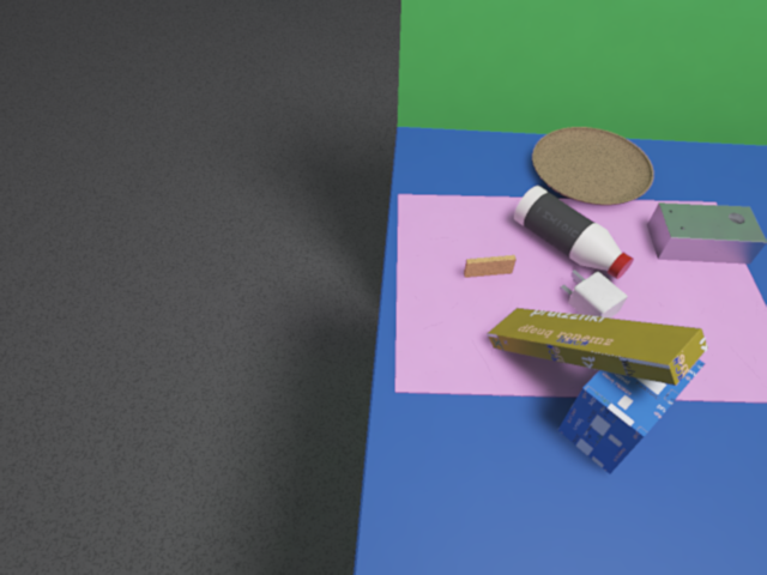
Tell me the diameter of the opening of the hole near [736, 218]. 1.9 centimetres
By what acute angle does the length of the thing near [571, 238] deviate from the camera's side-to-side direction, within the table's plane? 48°
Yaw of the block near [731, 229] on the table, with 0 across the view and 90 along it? 3°
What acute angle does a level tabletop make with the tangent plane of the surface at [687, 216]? 0°
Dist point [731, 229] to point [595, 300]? 20.9 centimetres
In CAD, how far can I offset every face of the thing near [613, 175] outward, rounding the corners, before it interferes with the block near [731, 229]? 3.5 centimetres
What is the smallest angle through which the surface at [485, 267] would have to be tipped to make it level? 89°
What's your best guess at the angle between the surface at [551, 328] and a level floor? 40°
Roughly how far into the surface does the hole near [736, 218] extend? 0.9 centimetres
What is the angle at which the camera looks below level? 52°
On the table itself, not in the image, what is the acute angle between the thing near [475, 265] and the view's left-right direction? 7°
